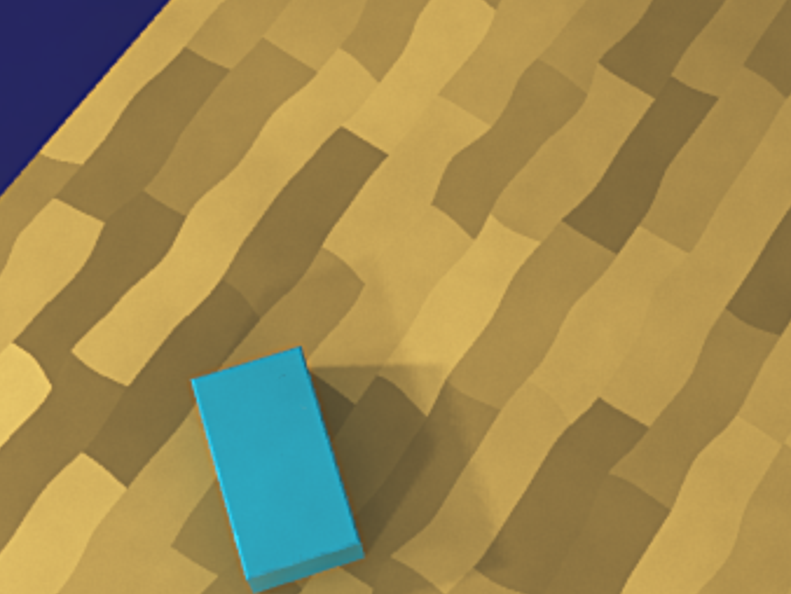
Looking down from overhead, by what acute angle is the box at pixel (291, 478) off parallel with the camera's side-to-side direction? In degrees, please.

73

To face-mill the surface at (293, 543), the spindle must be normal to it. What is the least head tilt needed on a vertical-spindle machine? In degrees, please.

0

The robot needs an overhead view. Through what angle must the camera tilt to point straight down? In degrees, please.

20

